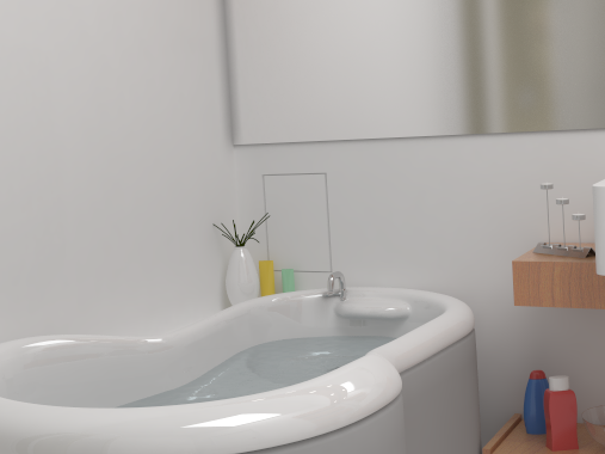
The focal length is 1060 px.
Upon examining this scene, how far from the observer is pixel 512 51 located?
3222 millimetres

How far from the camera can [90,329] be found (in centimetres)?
293

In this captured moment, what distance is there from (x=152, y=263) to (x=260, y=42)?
880 mm

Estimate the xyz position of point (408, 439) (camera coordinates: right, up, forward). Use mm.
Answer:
(253, -510, 2634)

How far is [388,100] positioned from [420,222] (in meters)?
0.40

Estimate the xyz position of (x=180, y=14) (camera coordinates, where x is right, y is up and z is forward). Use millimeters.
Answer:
(-390, 682, 3358)

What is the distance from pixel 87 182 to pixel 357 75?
3.30 feet

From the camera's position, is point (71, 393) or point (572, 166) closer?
point (71, 393)

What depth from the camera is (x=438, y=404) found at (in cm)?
280

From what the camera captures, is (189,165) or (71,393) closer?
(71,393)

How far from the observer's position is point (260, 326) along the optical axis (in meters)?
3.32

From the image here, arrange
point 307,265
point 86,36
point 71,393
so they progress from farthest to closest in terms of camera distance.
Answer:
point 307,265 > point 86,36 > point 71,393

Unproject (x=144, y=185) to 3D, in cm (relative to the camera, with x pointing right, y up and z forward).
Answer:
(-48, 12, 318)

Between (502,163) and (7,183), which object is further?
(502,163)

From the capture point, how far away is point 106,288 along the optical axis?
3000 millimetres

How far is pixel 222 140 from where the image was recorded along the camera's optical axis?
11.8 feet

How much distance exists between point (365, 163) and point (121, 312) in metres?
0.96

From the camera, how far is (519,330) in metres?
3.34

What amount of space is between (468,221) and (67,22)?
1.38 m

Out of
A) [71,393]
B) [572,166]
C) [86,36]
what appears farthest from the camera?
[572,166]

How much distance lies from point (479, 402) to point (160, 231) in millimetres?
1060

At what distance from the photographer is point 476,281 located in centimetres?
337

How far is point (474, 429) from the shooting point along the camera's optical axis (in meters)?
3.02
